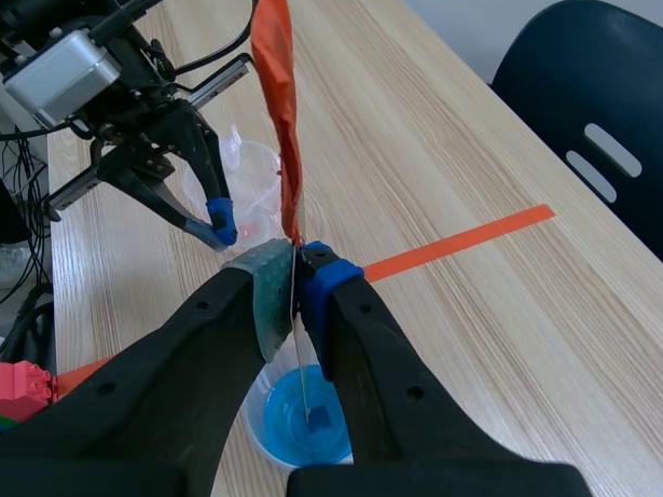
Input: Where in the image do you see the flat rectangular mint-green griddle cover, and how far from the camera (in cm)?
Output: I don't see any flat rectangular mint-green griddle cover in this image.
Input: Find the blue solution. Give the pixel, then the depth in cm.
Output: 305,419, 34.5 centimeters
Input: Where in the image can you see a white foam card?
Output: I can't spot any white foam card.
